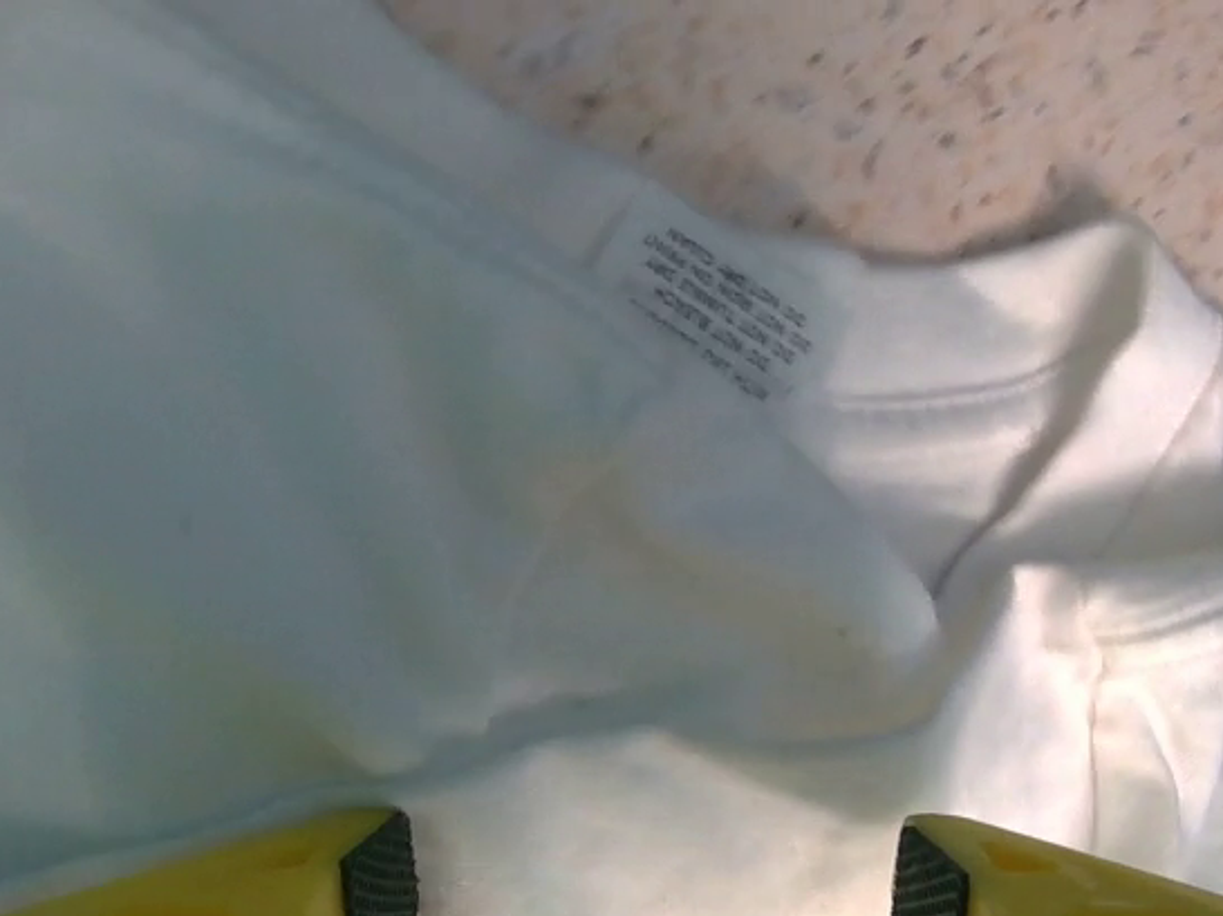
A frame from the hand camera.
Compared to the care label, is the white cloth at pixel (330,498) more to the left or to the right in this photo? Left
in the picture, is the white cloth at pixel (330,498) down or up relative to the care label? Down
